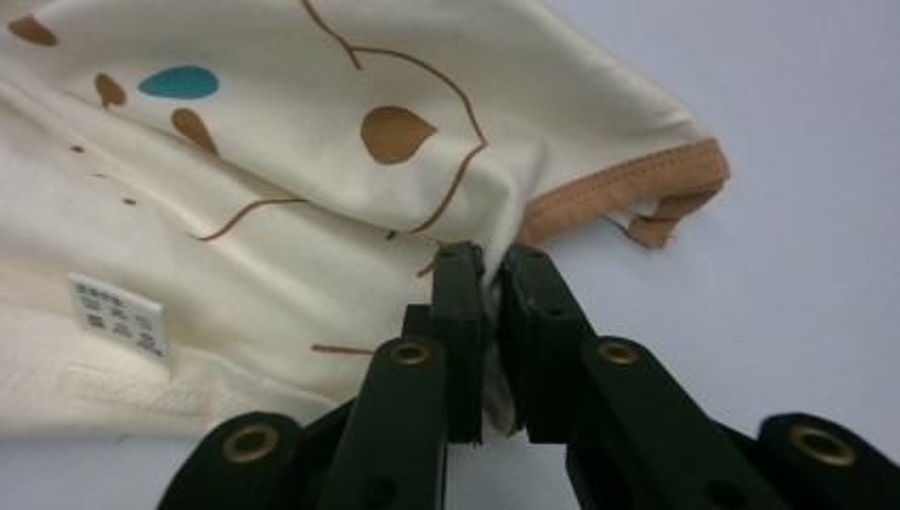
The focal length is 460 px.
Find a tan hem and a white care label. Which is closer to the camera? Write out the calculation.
Tan hem: at (627, 185), depth ≈ 11.9 cm
White care label: at (115, 315), depth ≈ 9.0 cm
Comparison: 9.0 < 11.9
Closer to the camera: white care label
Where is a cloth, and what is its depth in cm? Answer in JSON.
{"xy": [266, 213], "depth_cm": 11.3}
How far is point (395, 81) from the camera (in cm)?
12.8
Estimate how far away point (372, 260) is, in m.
0.112
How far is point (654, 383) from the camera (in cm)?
6.3
